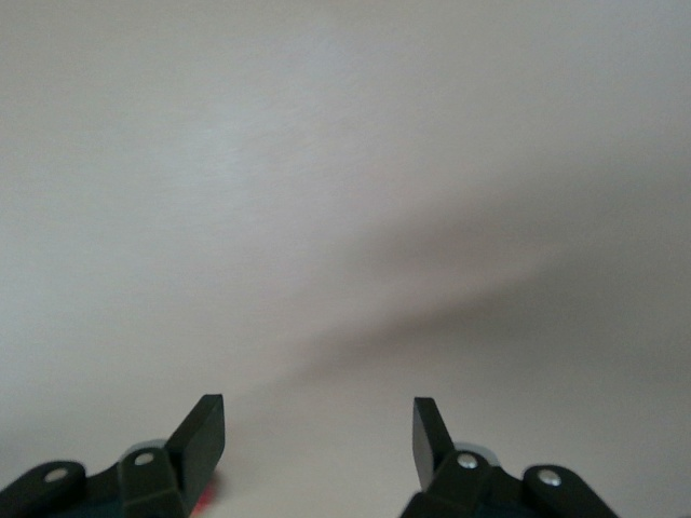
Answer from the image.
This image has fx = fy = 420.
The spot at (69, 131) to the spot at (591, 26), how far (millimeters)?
336 millimeters
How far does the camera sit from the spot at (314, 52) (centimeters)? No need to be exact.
26 centimeters
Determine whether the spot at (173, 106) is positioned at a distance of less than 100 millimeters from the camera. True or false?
False
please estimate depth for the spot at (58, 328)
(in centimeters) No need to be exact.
30 centimeters
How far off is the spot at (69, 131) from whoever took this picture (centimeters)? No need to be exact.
28 centimeters
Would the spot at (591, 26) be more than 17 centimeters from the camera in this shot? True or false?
True
